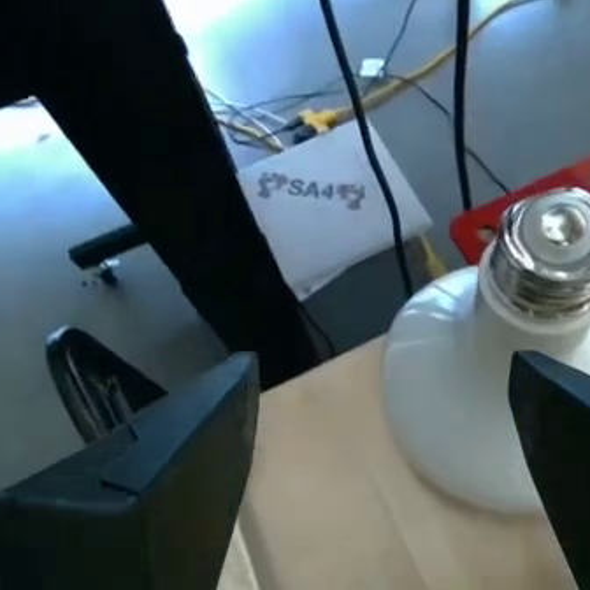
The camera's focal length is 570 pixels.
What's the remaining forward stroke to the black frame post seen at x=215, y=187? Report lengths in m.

0.284

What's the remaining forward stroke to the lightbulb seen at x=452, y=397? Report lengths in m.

0.069

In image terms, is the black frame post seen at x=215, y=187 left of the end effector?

yes

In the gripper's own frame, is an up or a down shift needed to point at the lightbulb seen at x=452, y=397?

down

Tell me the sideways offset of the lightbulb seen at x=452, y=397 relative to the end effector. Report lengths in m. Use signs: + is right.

0.027

